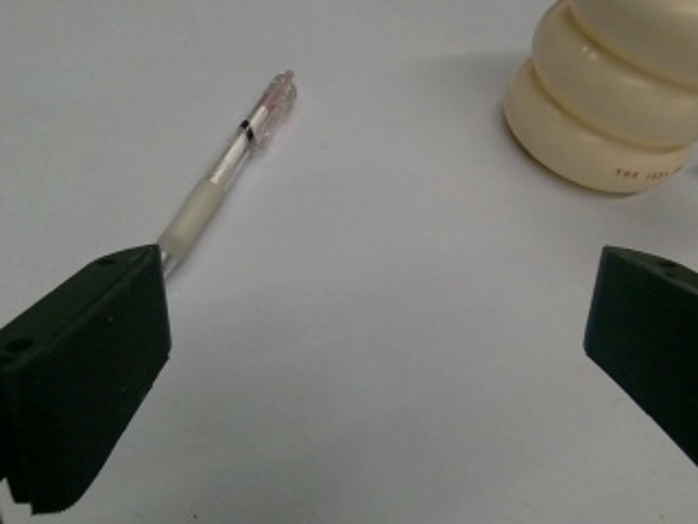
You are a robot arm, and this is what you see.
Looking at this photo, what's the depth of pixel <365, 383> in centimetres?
17 cm.
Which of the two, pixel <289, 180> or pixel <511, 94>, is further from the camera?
Pixel <511, 94>.
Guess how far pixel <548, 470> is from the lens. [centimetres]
16 cm.
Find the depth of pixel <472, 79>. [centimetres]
30 cm.
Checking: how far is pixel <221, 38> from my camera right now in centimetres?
27 cm.
